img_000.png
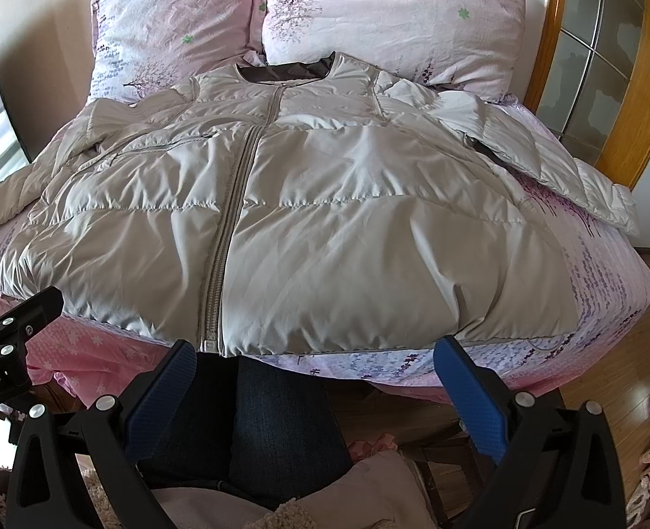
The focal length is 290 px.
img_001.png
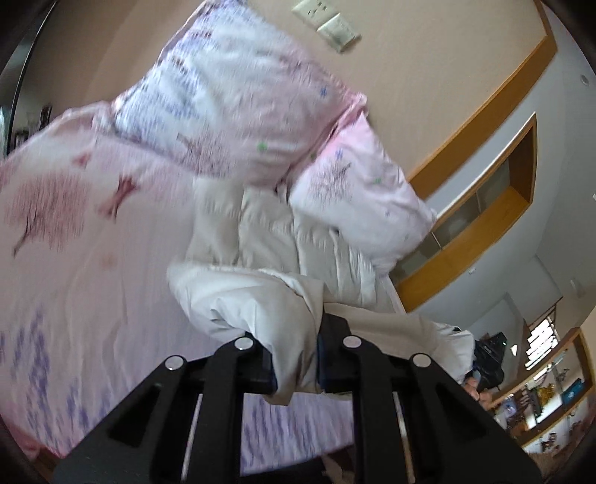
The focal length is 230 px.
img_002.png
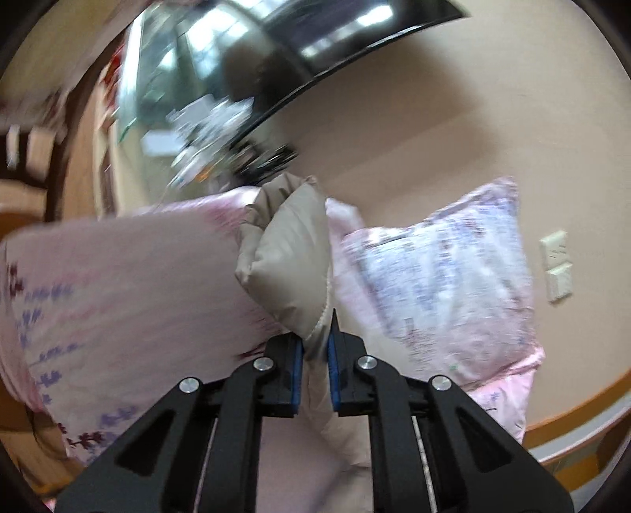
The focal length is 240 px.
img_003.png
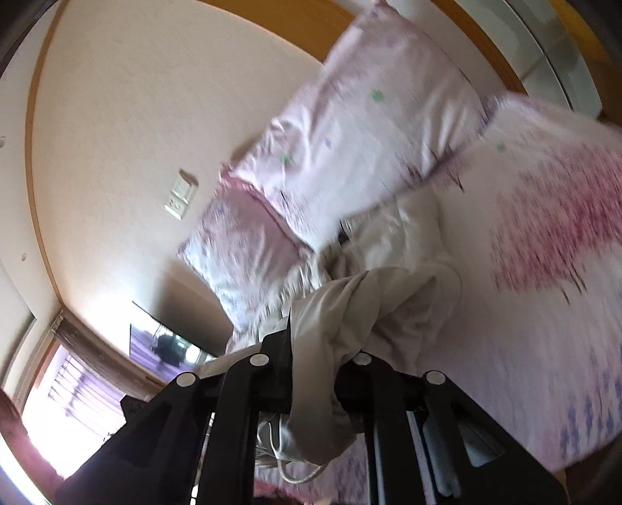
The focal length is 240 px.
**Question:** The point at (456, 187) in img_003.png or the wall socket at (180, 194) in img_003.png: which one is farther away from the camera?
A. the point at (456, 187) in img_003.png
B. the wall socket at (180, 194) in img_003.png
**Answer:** B. the wall socket at (180, 194) in img_003.png

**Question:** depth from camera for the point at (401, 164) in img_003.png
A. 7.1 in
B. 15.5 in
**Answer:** B. 15.5 in

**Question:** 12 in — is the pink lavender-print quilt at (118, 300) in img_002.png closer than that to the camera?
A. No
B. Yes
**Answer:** B. Yes

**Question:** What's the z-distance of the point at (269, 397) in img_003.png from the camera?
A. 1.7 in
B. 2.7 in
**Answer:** B. 2.7 in

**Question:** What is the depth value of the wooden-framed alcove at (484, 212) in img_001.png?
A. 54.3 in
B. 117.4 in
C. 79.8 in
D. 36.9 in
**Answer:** A. 54.3 in

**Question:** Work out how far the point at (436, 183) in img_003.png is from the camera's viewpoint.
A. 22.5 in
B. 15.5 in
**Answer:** B. 15.5 in

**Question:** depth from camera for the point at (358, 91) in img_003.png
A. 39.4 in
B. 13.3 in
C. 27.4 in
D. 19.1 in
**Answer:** B. 13.3 in

